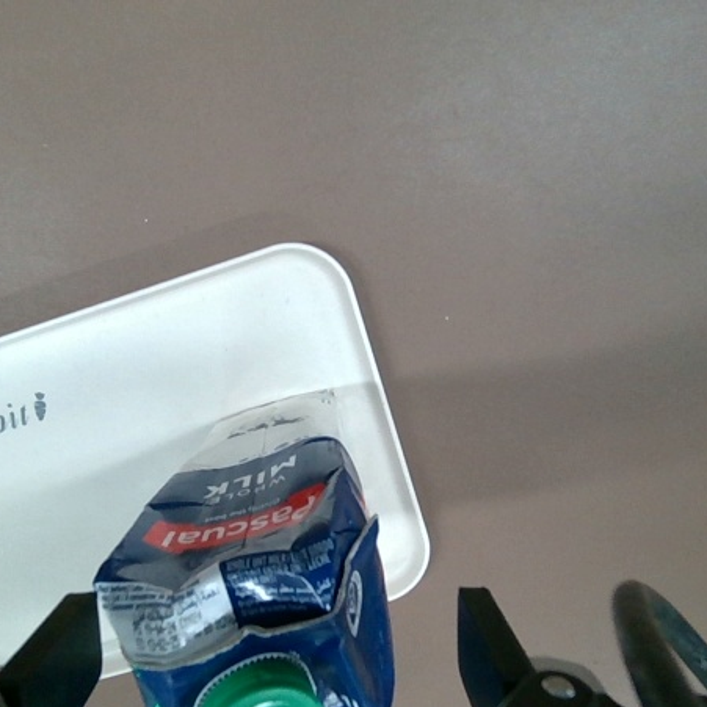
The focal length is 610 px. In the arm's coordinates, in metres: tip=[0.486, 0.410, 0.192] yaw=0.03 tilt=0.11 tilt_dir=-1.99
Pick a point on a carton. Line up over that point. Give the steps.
Carton: at (245, 582)
Where the gripper would land: (279, 599)
Offset right in the image: about -0.007 m
Offset up in the image: about 0.012 m
Image right, in the arm's axes = (cos(yaw), sin(yaw)) = (cos(0.03), sin(0.03)) = (1.000, 0.030)
Image up, in the arm's axes = (-sin(yaw), cos(yaw)) = (-0.030, 1.000)
Move = offset right * image right + offset up * image up = -0.007 * (1.000, 0.030) + 0.012 * (-0.030, 1.000) = (-0.007, 0.012) m
Goal = tip + move = (0.486, 0.410) + (-0.007, 0.012) = (0.479, 0.422) m
Length of the move = sqrt((-0.007)^2 + 0.012^2) = 0.014 m
Lined up before moving (within 0.02 m)? 0.014 < 0.02, so yes
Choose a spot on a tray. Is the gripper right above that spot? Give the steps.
Tray: at (49, 455)
Where the gripper would land: (279, 599)
Offset right in the image: about -0.154 m
Offset up in the image: about -0.024 m, ignoring height (the point only appears above the landing spot because of the viewpoint)
Image right, in the arm's axes = (cos(yaw), sin(yaw)) = (cos(0.03), sin(0.03)) = (1.000, 0.030)
Image up, in the arm's axes = (-sin(yaw), cos(yaw)) = (-0.030, 1.000)
Move = offset right * image right + offset up * image up = -0.154 * (1.000, 0.030) + (-0.024) * (-0.030, 1.000) = (-0.153, -0.029) m
Goal = tip + move = (0.486, 0.410) + (-0.153, -0.029) = (0.333, 0.381) m
Length of the move = sqrt((-0.153)^2 + (-0.029)^2) = 0.156 m
Lined up (within 0.02 m)? 0.156 >= 0.02, so no
